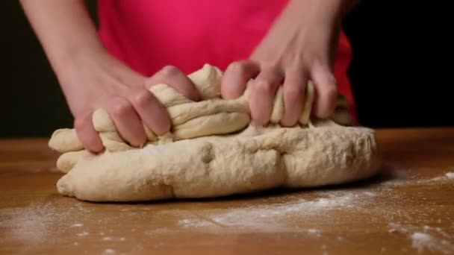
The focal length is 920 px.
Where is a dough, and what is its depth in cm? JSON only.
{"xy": [215, 151], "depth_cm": 82.8}
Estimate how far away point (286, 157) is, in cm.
85.4
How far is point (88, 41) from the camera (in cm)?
92.1
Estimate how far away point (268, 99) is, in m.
0.856
